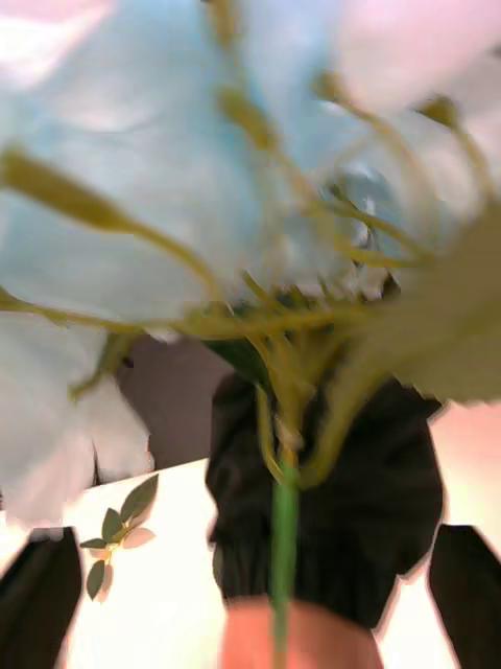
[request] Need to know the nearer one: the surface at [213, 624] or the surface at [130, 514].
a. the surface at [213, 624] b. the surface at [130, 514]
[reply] a. the surface at [213, 624]
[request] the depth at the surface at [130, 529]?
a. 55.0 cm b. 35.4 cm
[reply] a. 55.0 cm
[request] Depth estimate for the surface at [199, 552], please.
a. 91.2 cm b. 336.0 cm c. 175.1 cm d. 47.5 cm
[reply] d. 47.5 cm
